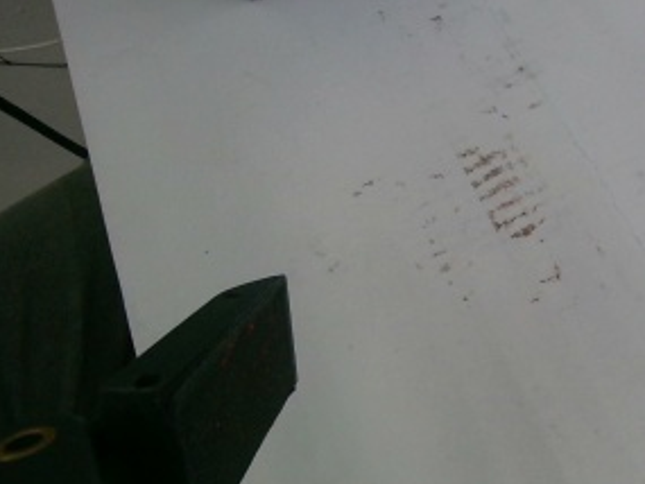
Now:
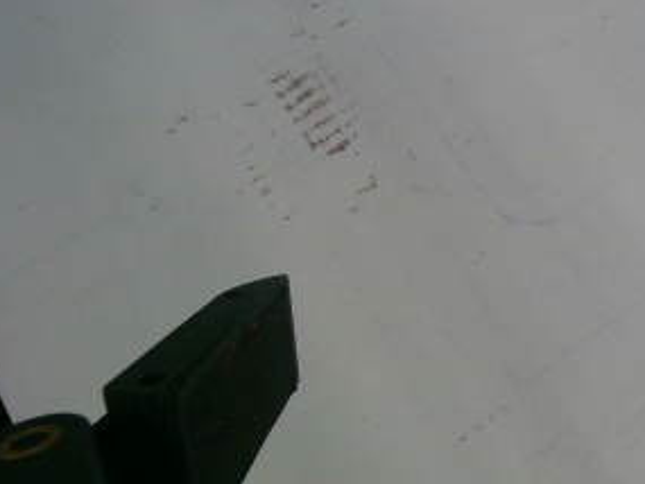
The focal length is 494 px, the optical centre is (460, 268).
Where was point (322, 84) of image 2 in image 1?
[511, 164]
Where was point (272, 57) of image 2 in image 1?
[463, 132]
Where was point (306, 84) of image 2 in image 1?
[495, 163]
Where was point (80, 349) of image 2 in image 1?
hidden
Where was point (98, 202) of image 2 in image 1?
[278, 257]
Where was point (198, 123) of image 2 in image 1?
[383, 189]
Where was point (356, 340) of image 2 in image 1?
[528, 445]
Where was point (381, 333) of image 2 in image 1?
[556, 441]
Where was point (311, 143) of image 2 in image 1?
[495, 224]
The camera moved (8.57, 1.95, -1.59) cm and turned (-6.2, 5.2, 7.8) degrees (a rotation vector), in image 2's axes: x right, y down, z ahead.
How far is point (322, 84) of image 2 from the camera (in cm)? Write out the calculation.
Match in image 1: (511, 164)
Lens distortion: small
Without the rotation = (511, 164) rotated by (6.2, -5.2, -7.8) degrees = (448, 104)
Parallax in x = 448 - 322 = 126 px
Pixels from centre = 448 - 460 = -12 px
Depth = (focal length · move right - pixels from centre · move ahead) / parallax = (494 · 8.57 - (-12) · (-1.59)) / 126 = (4233.58 - 19.08) / 126 = 4214.5 / 126 = 33.4 cm
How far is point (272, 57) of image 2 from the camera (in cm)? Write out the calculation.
Match in image 1: (463, 132)
Lens distortion: small
Without the rotation = (463, 132) rotated by (6.2, -5.2, -7.8) degrees = (394, 76)
Parallax in x = 394 - 272 = 122 px
Pixels from centre = 394 - 460 = -66 px
Depth = (focal length · move right - pixels from centre · move ahead) / parallax = (494 · 8.57 - (-66) · (-1.59)) / 122 = (4233.58 - 104.94) / 122 = 4128.64 / 122 = 33.8 cm
